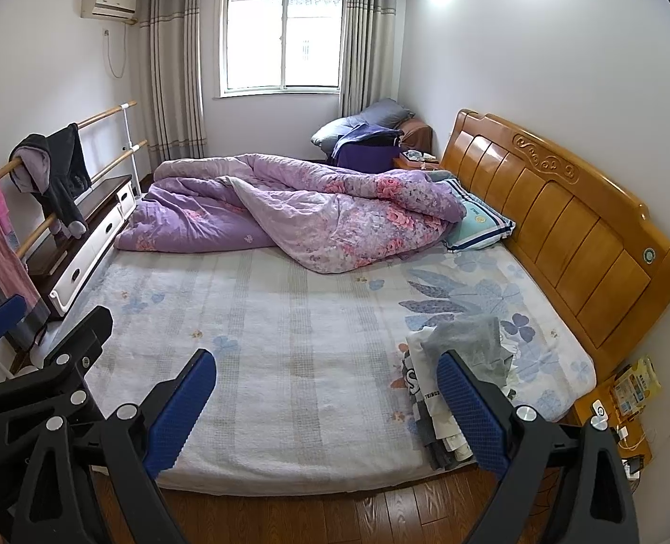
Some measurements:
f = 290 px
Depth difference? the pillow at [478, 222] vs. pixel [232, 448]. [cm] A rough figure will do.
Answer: 77 cm
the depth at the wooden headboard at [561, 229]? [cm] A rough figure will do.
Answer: 100 cm
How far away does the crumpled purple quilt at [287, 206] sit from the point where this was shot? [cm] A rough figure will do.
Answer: 123 cm
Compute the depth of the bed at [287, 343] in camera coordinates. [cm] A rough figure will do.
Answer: 87 cm
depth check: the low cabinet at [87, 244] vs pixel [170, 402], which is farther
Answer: the low cabinet at [87, 244]
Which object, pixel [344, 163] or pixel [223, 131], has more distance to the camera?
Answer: pixel [223, 131]
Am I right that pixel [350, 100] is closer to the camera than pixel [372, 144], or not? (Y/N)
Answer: N
